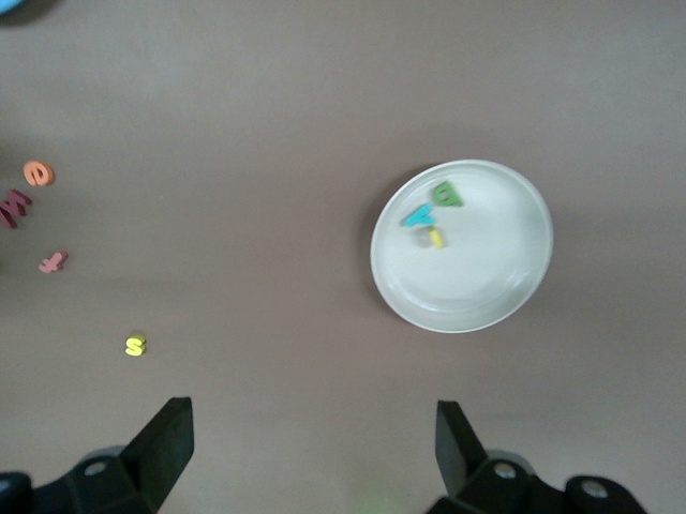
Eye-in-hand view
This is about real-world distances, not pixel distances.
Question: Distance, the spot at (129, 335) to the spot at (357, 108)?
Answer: Best guess: 38.7 centimeters.

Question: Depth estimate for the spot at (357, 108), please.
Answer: 43.0 centimeters, roughly.

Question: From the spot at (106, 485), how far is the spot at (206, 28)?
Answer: 42.5 centimeters

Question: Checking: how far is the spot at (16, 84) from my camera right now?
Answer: Approximately 42.2 centimeters.

